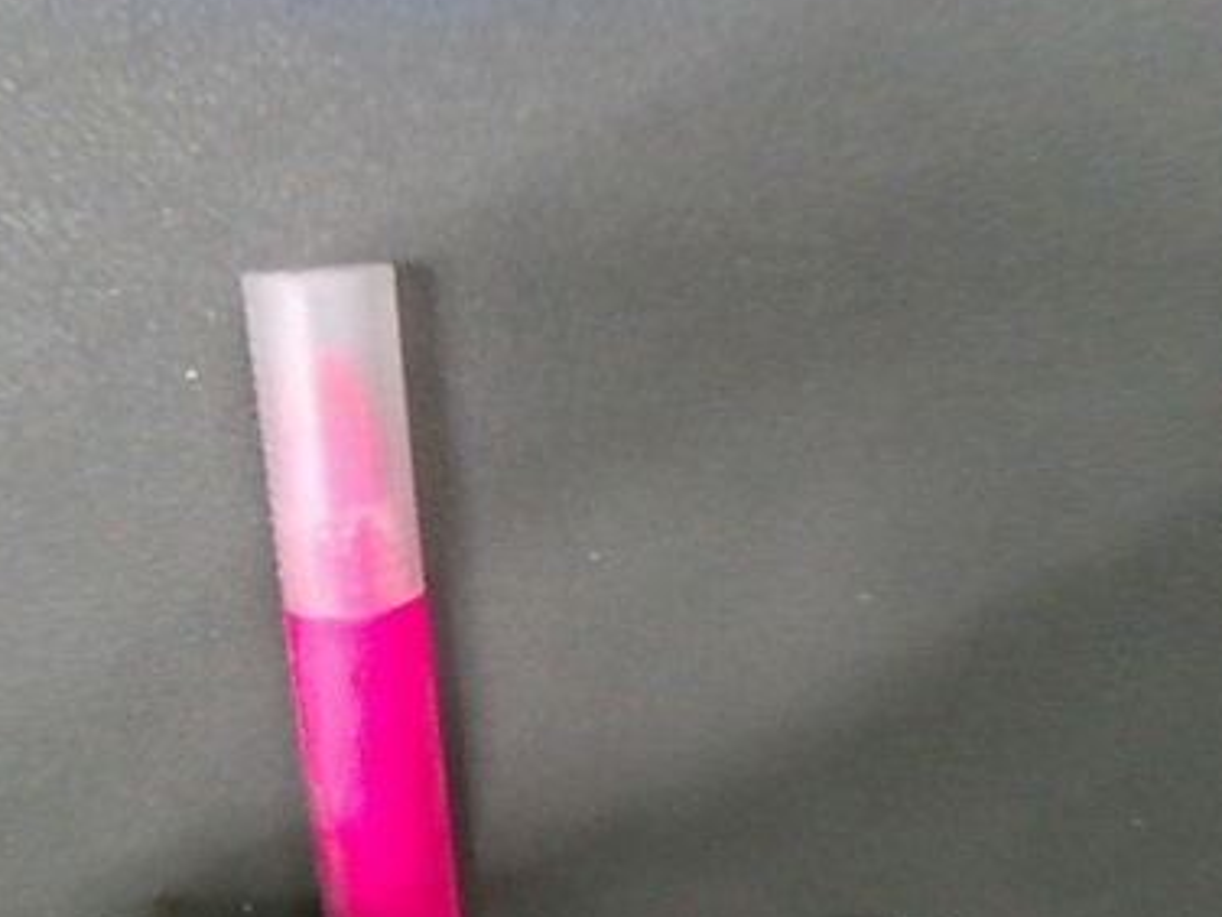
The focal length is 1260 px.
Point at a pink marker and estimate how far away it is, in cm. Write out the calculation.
Location: (365, 811)
Opposite edges: (306, 793), (445, 778)
Apparent span = √((445 - 306)² + (793 - 778)²) = 140 px
Real span ≈ 1.6 cm
Depth = focal length · real span / apparent span = 1260 · 1.6 / 140 = 14.4 cm
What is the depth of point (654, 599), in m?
0.15
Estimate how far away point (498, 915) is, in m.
0.16
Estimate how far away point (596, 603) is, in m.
0.15
